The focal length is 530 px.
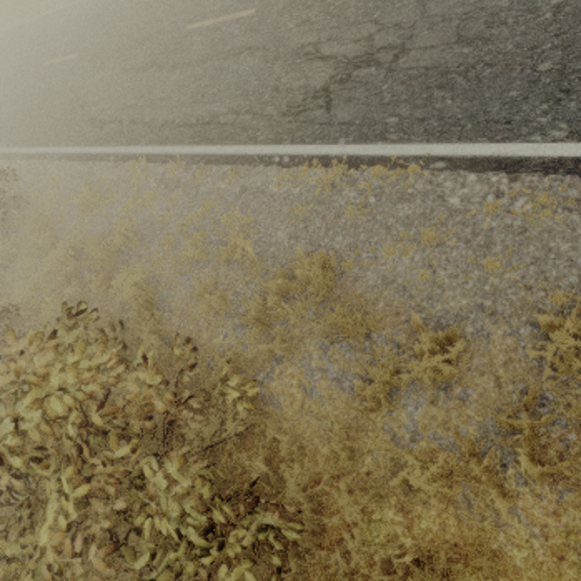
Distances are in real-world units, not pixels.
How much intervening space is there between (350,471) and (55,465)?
3103 millimetres

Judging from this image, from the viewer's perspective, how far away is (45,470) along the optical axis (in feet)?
15.8

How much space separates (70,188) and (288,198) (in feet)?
20.9

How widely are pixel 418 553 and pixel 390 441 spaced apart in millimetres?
1004

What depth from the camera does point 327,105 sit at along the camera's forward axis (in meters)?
8.36

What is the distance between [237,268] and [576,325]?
435 cm

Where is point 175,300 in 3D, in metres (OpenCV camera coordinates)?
(-1.86, 0.12, 8.36)

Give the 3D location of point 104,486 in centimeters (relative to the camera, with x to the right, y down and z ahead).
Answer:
(-166, 168, 477)

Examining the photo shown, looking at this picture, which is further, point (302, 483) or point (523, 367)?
point (302, 483)

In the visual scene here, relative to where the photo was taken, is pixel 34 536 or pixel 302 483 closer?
pixel 34 536

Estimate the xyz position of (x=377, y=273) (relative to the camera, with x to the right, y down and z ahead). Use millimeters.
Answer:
(1006, -260, 6862)

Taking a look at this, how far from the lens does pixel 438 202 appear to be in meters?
6.88

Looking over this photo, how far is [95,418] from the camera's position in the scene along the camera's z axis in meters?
4.71

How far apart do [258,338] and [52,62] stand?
14.1m

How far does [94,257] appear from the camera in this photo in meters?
9.13

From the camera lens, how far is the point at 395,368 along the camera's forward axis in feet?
20.1

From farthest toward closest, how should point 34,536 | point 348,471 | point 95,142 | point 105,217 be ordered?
point 95,142
point 105,217
point 348,471
point 34,536

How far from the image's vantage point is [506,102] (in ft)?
22.3

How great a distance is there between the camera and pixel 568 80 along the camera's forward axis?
651 cm

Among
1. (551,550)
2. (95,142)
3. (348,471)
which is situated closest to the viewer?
(551,550)

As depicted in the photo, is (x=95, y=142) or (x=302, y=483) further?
(x=95, y=142)

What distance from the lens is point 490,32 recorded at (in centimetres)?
735

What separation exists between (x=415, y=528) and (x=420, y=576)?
0.51 m
